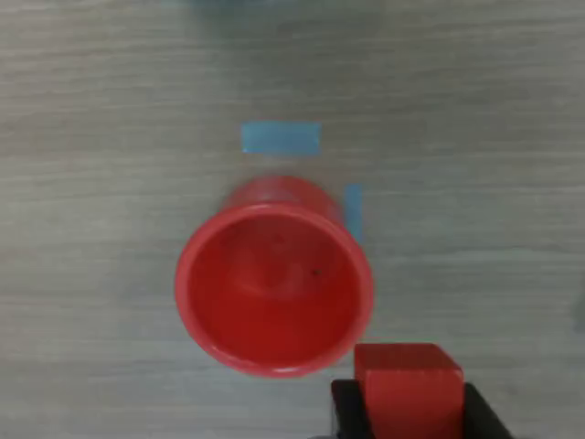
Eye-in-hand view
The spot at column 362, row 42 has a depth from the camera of 29.5 cm.
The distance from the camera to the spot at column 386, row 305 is 35.1 cm.
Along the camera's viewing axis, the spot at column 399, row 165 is 31.9 cm out.
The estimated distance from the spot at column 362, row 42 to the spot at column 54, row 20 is 16.3 cm.
